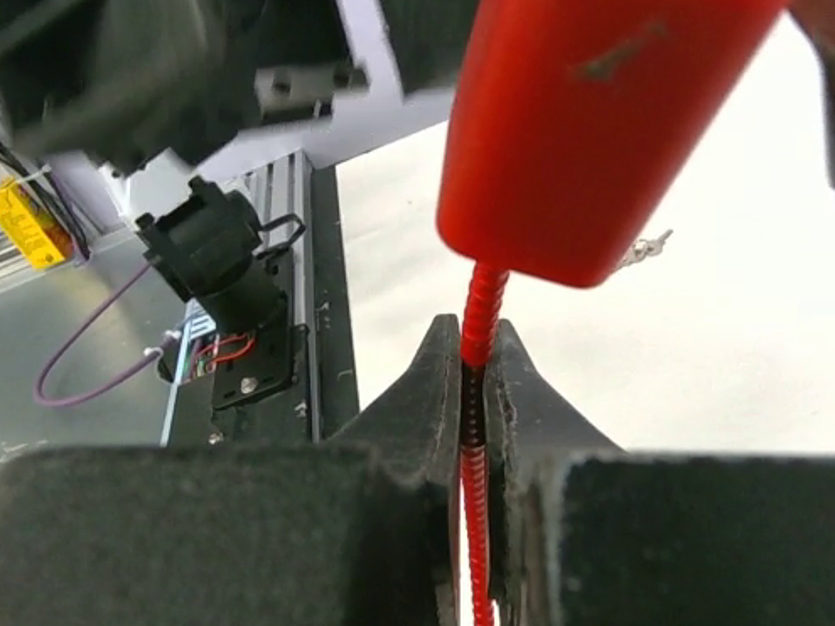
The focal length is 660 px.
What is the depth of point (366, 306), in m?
0.589
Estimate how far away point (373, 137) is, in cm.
85.6
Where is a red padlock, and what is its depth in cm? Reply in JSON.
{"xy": [630, 4], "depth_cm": 6.8}
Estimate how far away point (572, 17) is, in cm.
7.0
